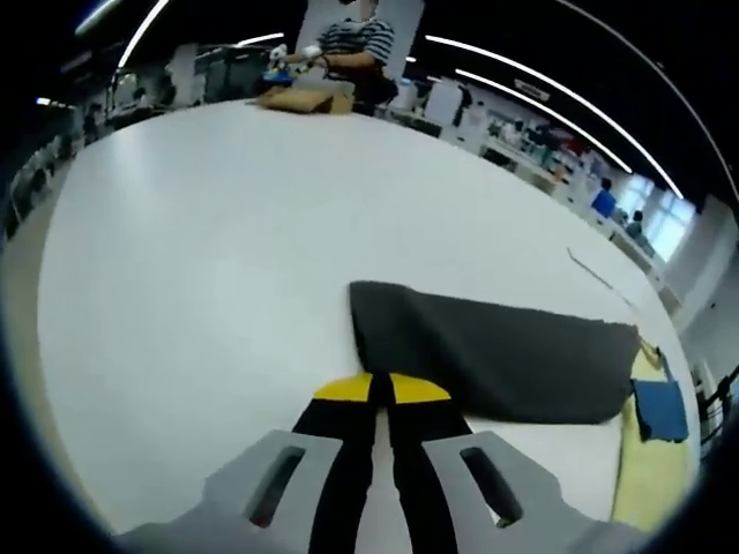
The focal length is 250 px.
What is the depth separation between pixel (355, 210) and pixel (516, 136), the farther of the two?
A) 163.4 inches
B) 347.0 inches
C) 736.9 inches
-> A
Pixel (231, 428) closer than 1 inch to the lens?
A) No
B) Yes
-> A
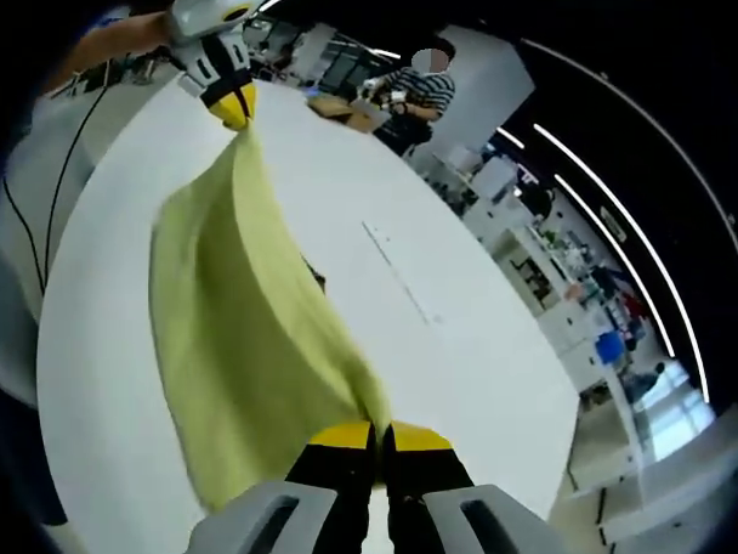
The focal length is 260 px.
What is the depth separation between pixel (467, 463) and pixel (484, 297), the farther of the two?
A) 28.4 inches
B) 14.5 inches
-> B
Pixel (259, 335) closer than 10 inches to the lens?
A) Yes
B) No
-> A
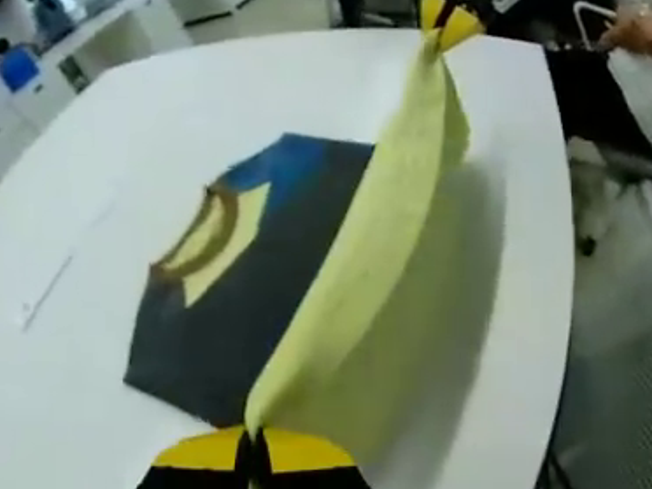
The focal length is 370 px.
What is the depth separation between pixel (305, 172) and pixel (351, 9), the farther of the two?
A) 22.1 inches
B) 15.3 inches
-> B
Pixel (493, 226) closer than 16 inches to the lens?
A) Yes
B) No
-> A
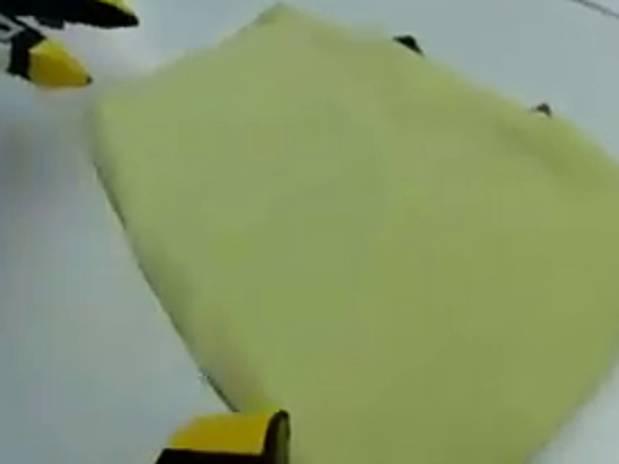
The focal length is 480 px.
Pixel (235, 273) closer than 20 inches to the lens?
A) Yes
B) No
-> A
